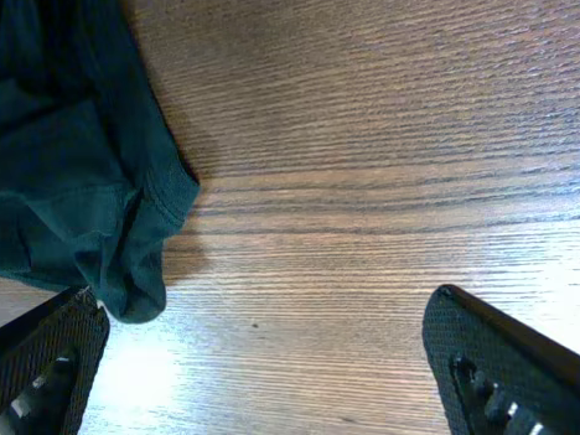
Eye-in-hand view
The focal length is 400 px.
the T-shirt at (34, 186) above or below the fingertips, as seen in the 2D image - Above
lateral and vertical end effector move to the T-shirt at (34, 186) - Left: 0.100 metres, up: 0.008 metres
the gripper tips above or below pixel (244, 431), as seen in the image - Above
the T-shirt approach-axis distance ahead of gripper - 0.090 metres
